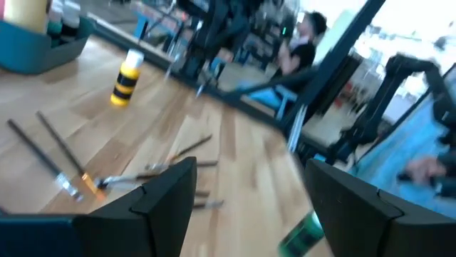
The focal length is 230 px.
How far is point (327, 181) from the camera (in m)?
0.083
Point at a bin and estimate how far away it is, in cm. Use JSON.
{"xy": [43, 50], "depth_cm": 35.5}
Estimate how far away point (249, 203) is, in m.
0.390
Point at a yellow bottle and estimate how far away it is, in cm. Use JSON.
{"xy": [127, 76], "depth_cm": 40.8}
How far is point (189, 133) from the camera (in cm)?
47.8
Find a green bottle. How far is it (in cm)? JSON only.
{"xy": [303, 235], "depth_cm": 30.8}
